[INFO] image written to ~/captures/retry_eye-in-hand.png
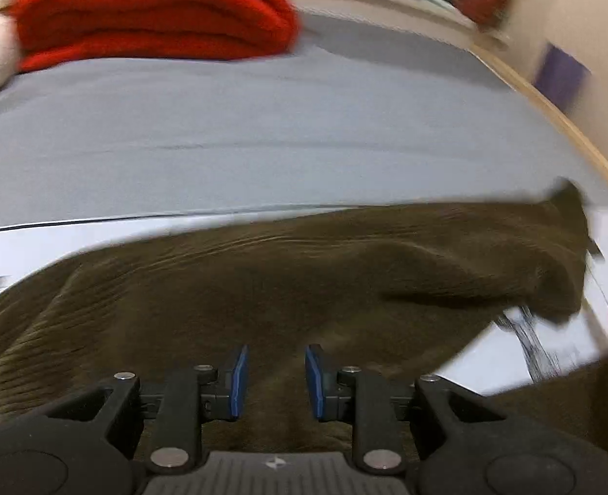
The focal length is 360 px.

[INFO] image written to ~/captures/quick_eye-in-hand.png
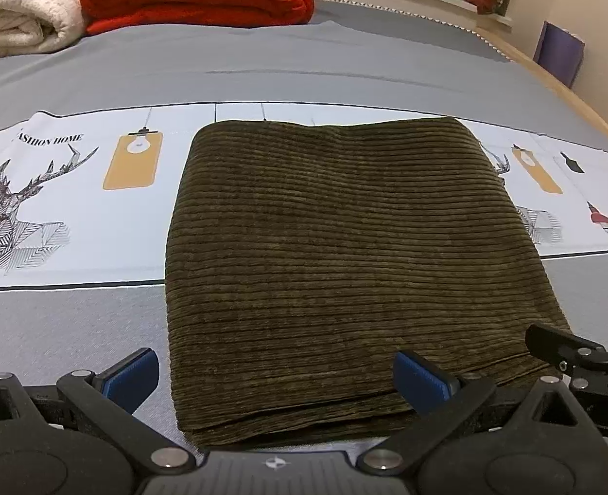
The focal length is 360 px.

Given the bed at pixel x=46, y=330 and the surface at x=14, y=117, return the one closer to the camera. the bed at pixel x=46, y=330
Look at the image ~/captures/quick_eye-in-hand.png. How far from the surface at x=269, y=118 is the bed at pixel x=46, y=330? 38.8 centimeters
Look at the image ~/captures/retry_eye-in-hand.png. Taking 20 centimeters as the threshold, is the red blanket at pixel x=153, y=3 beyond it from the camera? yes
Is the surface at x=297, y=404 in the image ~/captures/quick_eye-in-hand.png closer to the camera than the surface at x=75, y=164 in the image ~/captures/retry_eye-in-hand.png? yes
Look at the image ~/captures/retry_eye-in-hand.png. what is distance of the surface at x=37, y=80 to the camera 49.8 centimeters
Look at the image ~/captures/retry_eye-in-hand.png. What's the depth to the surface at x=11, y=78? 49.1 centimeters
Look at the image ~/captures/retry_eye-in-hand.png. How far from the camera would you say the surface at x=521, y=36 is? 114.3 centimeters
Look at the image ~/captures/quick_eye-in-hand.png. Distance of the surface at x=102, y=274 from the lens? 28.2 centimeters
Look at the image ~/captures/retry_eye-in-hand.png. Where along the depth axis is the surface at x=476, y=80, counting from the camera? 88.9 centimeters
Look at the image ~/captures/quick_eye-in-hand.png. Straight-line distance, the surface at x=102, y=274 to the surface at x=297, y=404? 20.5 centimeters
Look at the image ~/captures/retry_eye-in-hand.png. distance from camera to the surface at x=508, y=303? 33.4 centimeters
